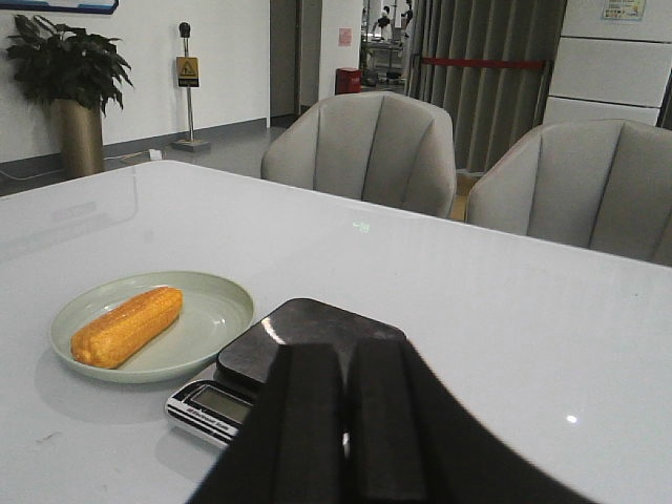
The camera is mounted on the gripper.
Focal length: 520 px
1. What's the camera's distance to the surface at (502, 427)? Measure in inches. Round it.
17 in.
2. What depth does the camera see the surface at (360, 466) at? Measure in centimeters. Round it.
8 cm.
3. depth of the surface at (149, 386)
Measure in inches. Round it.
18 in.
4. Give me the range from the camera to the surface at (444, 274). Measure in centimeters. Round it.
72 cm.
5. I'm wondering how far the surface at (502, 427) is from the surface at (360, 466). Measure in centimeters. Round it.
41 cm.
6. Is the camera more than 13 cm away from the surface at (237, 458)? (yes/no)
No.
